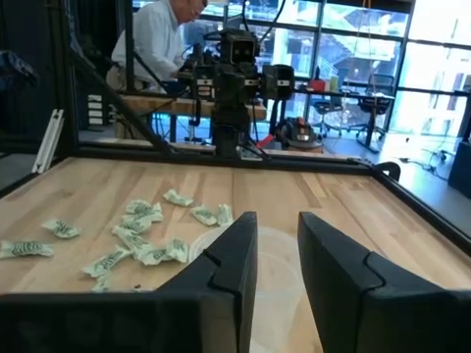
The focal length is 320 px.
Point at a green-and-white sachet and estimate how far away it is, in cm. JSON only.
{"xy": [15, 249], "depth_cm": 37.5}
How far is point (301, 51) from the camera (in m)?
4.11
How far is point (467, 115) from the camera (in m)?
3.70
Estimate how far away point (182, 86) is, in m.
1.73
